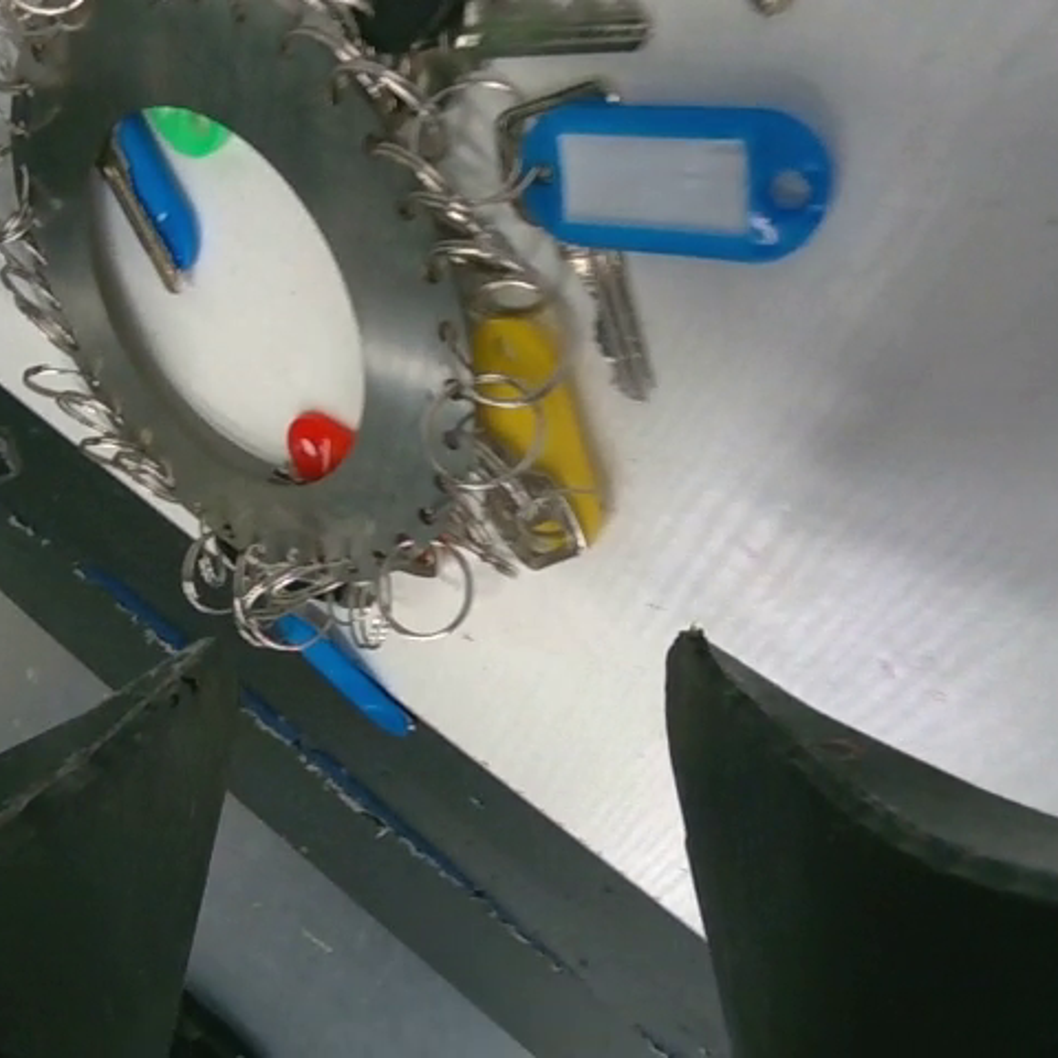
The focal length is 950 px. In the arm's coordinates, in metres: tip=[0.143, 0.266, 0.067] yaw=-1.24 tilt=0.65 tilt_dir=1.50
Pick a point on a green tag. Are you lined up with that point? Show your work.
Green tag: at (192, 133)
Spot straight below the gripper: (590, 513)
Offset right in the picture ~ -0.097 m
Offset up in the picture ~ 0.054 m
Picture right, in the arm's axes = (cos(yaw), sin(yaw)) = (cos(-1.24), sin(-1.24)) = (0.325, -0.946)
Picture up, in the arm's axes = (-sin(yaw), cos(yaw)) = (0.946, 0.325)
Move = offset right * picture right + offset up * picture up = -0.097 * (0.325, -0.946) + 0.054 * (0.946, 0.325) = (0.020, 0.109) m
Target = tip + move = (0.143, 0.266) + (0.020, 0.109) = (0.163, 0.375) m
Distance to move = sqrt(0.020**2 + 0.109**2) = 0.111 m
Lined up (within 0.02 m)? 0.111 >= 0.02, so no
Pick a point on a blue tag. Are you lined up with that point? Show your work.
Blue tag: at (686, 181)
Spot straight below the gripper: (590, 513)
Offset right in the picture ~ 0.010 m
Offset up in the picture ~ 0.062 m
Picture right, in the arm's axes = (cos(yaw), sin(yaw)) = (cos(-1.24), sin(-1.24)) = (0.325, -0.946)
Picture up, in the arm's axes = (-sin(yaw), cos(yaw)) = (0.946, 0.325)
Move = offset right * picture right + offset up * picture up = 0.010 * (0.325, -0.946) + 0.062 * (0.946, 0.325) = (0.062, 0.011) m
Target = tip + move = (0.143, 0.266) + (0.062, 0.011) = (0.205, 0.277) m
Distance to move = sqrt(0.062**2 + 0.011**2) = 0.063 m
Lined up (within 0.02 m)? 0.063 >= 0.02, so no
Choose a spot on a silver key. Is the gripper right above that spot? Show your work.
Silver key: at (596, 263)
Spot straight below the gripper: (590, 513)
Offset right in the picture ~ -0.004 m
Offset up in the picture ~ 0.046 m
Picture right, in the arm's axes = (cos(yaw), sin(yaw)) = (cos(-1.24), sin(-1.24)) = (0.325, -0.946)
Picture up, in the arm's axes = (-sin(yaw), cos(yaw)) = (0.946, 0.325)
Move = offset right * picture right + offset up * picture up = -0.004 * (0.325, -0.946) + 0.046 * (0.946, 0.325) = (0.042, 0.019) m
Target = tip + move = (0.143, 0.266) + (0.042, 0.019) = (0.185, 0.285) m
Distance to move = sqrt(0.042**2 + 0.019**2) = 0.046 m
Lined up (within 0.02 m)? 0.046 >= 0.02, so no
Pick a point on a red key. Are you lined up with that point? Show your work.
Red key: at (316, 430)
Spot straight below the gripper: (590, 513)
Offset right in the picture ~ -0.073 m
Offset up in the picture ~ -0.009 m (as if seen from straight overhead; perspective puts the point's pixel above the landing spot)
Picture right, in the arm's axes = (cos(yaw), sin(yaw)) = (cos(-1.24), sin(-1.24)) = (0.325, -0.946)
Picture up, in the arm's axes = (-sin(yaw), cos(yaw)) = (0.946, 0.325)
Move = offset right * picture right + offset up * picture up = -0.073 * (0.325, -0.946) + (-0.009) * (0.946, 0.325) = (-0.032, 0.066) m
Target = tip + move = (0.143, 0.266) + (-0.032, 0.066) = (0.111, 0.332) m
Distance to move = sqrt((-0.032)**2 + 0.066**2) = 0.073 m
Lined up (within 0.02 m)? 0.073 >= 0.02, so no
